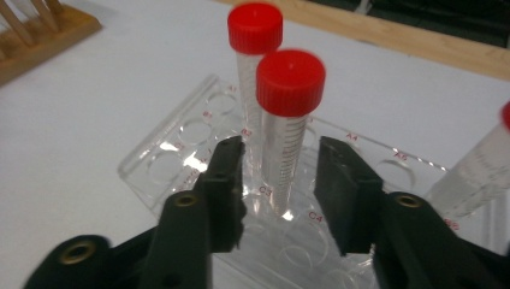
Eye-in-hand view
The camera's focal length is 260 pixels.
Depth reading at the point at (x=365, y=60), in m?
0.28 metres.
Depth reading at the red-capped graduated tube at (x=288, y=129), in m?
0.09 metres.
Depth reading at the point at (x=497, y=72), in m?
0.29 metres.
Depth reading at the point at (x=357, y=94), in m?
0.25 metres.
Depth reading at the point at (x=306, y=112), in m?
0.08 metres.
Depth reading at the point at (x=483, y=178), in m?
0.09 metres.
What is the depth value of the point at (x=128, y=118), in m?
0.24 metres.
